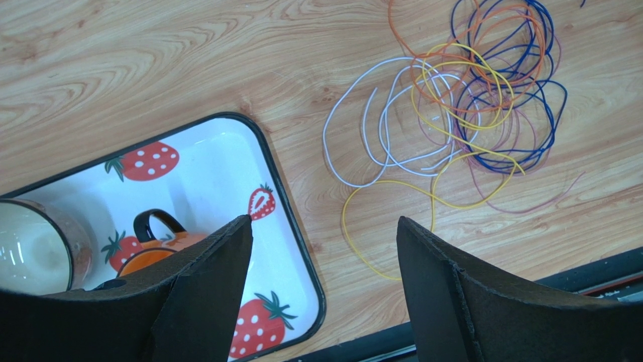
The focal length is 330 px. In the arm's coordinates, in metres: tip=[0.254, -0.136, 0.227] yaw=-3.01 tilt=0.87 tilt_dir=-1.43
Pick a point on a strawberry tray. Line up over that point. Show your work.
Strawberry tray: pixel (226, 151)
Going straight down, the gripper lands at: (329, 200)
Offset right in the image ≈ -0.115 m
Offset up in the image ≈ 0.055 m
Image right, in the arm's axes = (cos(yaw), sin(yaw)) = (cos(-3.01), sin(-3.01)) = (-0.991, -0.131)
Image up, in the arm's axes = (-sin(yaw), cos(yaw)) = (0.131, -0.991)
Move = offset right × image right + offset up × image up = -0.115 × (-0.991, -0.131) + 0.055 × (0.131, -0.991) = (0.121, -0.039) m
Target = tip + move = (0.254, -0.136) + (0.121, -0.039) = (0.375, -0.175) m
Distance to move = √(0.121² + (-0.039)²) = 0.127 m
Lined up before moving (within 0.02 m)? 0.127 ≥ 0.02, so no
